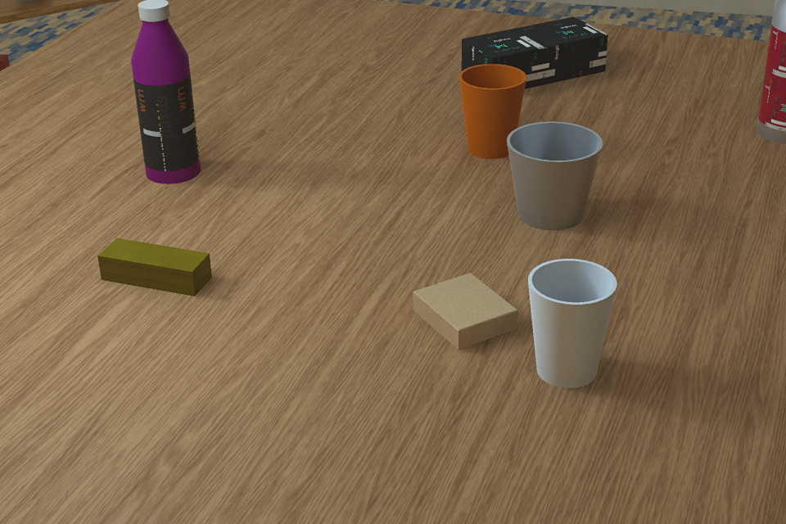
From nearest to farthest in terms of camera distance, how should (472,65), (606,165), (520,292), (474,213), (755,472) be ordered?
(755,472) → (520,292) → (474,213) → (606,165) → (472,65)

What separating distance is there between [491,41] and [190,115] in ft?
1.367

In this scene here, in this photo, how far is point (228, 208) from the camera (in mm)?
1264

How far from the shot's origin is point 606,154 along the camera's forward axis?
1355mm

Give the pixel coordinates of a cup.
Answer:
[491, 107]

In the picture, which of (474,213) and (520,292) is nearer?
(520,292)

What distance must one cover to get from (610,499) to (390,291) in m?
0.321

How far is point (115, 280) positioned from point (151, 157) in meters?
0.204

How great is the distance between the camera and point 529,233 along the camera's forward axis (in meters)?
1.207

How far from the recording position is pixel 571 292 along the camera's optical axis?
3.297 ft

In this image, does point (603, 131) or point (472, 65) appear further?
point (472, 65)

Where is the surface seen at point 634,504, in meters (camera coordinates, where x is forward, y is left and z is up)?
(0.871, -0.168, -0.169)

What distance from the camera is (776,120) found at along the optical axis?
1.362 metres

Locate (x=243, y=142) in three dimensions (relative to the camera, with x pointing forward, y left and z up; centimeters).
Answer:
(140.0, 16.7, 13.4)

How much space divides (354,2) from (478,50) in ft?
1.192

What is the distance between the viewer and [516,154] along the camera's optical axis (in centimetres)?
117.9

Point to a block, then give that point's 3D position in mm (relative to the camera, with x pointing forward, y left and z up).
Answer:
[155, 266], at (1117, 212, -4)

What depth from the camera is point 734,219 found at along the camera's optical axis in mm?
1224

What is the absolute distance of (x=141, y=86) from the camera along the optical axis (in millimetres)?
1264
